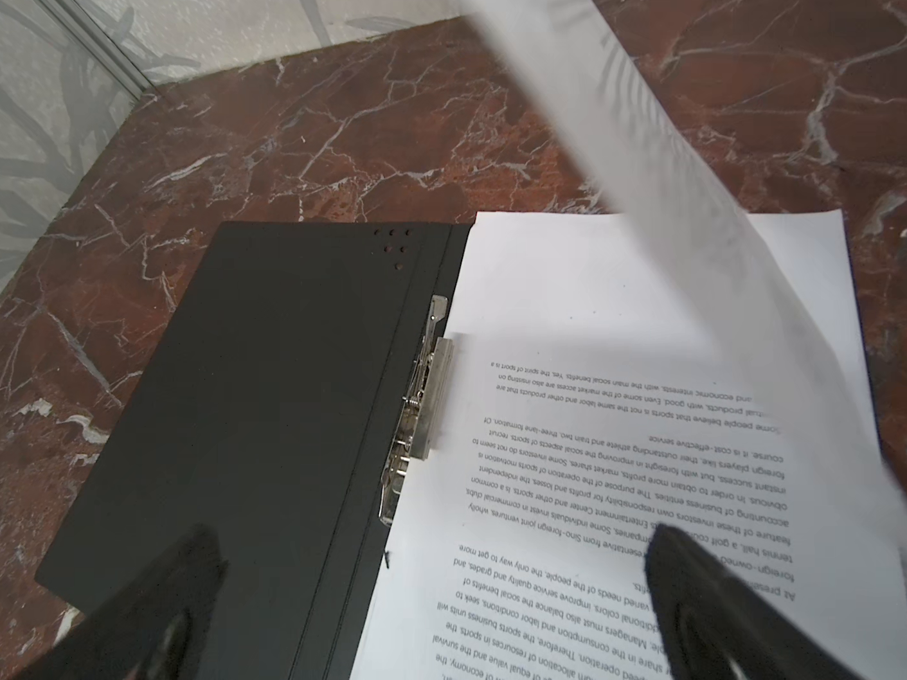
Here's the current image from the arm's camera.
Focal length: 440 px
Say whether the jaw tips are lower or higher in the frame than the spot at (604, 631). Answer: higher
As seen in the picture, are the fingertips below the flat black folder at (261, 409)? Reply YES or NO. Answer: YES
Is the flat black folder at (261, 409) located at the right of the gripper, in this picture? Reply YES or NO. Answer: NO
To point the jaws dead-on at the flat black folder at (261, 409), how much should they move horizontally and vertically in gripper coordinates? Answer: 11.8 centimetres to the left, 12.4 centimetres down
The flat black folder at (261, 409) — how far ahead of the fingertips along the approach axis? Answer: 19.0 centimetres
